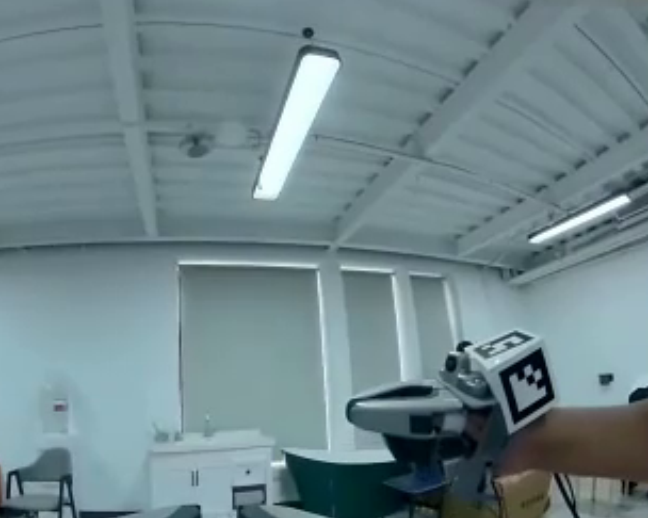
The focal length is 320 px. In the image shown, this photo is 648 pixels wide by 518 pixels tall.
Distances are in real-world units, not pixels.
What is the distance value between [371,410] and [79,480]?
11.005ft

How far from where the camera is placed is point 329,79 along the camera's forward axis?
5.194 ft

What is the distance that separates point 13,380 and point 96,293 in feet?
4.128

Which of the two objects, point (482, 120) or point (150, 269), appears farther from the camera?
point (150, 269)

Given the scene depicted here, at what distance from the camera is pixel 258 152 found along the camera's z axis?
98.59 inches

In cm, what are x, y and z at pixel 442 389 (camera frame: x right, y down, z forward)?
(12.8, 12.7, 31.9)

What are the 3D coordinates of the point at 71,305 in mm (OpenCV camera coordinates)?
(-2477, 347, 2549)

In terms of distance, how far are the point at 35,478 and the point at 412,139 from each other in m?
3.954

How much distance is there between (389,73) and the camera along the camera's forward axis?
6.583 feet

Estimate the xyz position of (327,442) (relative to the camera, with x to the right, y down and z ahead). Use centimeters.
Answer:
(11.5, 197.0, 317.2)

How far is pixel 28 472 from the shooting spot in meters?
1.402

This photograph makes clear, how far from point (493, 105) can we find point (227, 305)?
2921 millimetres

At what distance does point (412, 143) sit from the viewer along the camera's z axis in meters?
2.589

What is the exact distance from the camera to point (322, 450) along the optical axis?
2.809m

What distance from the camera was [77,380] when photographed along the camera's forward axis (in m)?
2.301

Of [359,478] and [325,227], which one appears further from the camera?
[325,227]

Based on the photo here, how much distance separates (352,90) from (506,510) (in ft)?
9.905

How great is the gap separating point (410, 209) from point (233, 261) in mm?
1997

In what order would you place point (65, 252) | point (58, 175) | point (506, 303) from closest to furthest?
point (58, 175) → point (65, 252) → point (506, 303)

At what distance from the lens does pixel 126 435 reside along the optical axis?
2.301m

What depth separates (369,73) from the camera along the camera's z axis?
78.42 inches

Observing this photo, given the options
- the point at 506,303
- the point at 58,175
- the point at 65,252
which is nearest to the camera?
the point at 58,175

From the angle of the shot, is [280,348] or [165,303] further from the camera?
[280,348]
